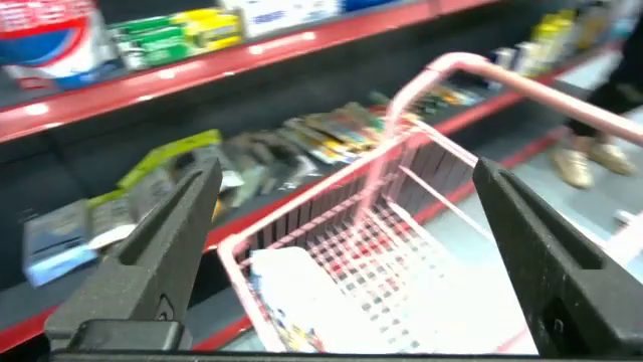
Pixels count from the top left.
Tell me how far into the scene the white printed pack at 291,292 sits, measured from the camera. A rough figure will do.
=> 505 millimeters.
distance the point at 35,34 and the white printed pack at 291,292
A rough figure will do.
=> 507 millimeters.
What depth does the camera see the point at 362,142 at? A rough figure will do.
=> 1015 millimeters.
For this image, determine the depth of the point at 317,58. A rough figure will do.
=> 1048 millimeters.
